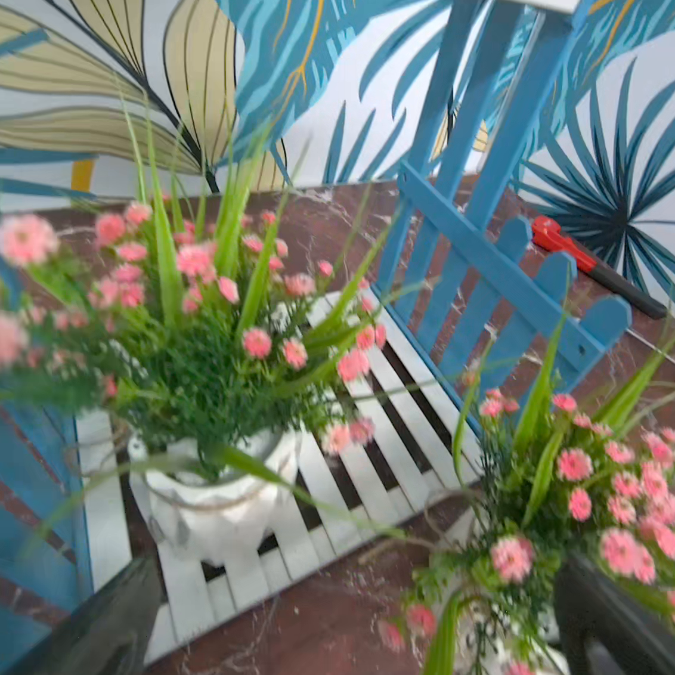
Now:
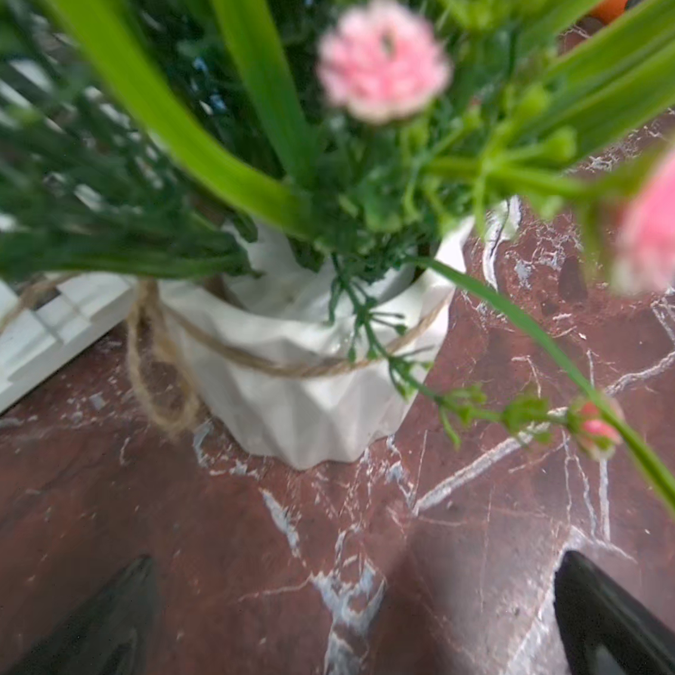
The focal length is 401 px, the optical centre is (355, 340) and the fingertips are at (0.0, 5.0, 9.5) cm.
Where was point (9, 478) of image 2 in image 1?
[315, 611]
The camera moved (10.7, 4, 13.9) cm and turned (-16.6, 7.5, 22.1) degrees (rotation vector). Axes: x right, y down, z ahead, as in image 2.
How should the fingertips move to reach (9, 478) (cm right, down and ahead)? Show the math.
In image 1: (315, 611)
Lens distortion: small
Without the rotation = (315, 611) rotated by (16.6, -7.5, -22.1) degrees = (343, 474)
Disparity in x = 343 − 9 = 334 px
Pixels from centre = 343 − 355 = -12 px
Depth = (focal length × move right − pixels from centre × move ahead) ÷ disparity = (401 × 10.7 − (-12) × 13.9) ÷ 334 = (4290.7 − (-166.8)) ÷ 334 = 4457.5 ÷ 334 = 13.3 cm
Right of the camera ≈ -11.5 cm
Down from the camera ≈ 4.3 cm
From the fingertips = (right, down, depth) − fingertips = (-11.5, 4.3, 13.3) − (0.0, 5.0, 9.5) = (-11.5, -0.7, 3.8) cm
Between the fingers? no
